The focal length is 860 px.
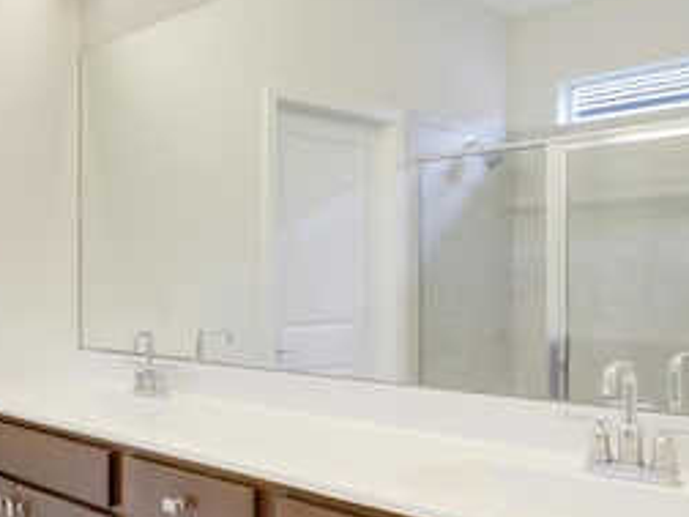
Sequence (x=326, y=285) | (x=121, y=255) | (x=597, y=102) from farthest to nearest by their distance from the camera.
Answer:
1. (x=121, y=255)
2. (x=326, y=285)
3. (x=597, y=102)

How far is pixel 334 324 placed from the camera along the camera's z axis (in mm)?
2127

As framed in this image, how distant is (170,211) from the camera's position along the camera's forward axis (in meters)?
2.57

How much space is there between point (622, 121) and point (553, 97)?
0.49 ft

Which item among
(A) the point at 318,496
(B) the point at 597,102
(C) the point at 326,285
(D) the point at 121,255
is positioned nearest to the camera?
(A) the point at 318,496

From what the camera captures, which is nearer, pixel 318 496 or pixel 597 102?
pixel 318 496

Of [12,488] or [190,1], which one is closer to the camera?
[12,488]

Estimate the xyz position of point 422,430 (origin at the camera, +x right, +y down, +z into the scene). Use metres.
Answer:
(0.15, 0.37, 1.91)

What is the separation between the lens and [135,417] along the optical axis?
87.6 inches

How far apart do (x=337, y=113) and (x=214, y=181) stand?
470mm

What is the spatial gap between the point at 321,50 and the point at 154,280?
2.80ft

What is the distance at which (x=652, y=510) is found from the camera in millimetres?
1482

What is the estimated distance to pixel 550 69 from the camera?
1859 millimetres

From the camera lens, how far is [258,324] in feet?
7.50

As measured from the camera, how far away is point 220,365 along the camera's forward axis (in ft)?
7.71

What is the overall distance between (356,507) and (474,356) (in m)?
0.58

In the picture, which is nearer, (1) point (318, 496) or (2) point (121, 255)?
(1) point (318, 496)

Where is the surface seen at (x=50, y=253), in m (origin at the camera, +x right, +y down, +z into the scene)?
(-0.95, -0.02, 2.67)

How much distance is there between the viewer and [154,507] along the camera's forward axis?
168cm

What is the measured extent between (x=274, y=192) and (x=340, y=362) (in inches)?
19.8

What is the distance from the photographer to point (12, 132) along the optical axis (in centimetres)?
258

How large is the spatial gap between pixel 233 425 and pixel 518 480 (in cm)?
72

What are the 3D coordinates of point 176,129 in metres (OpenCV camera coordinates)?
(-0.51, -0.38, 2.56)
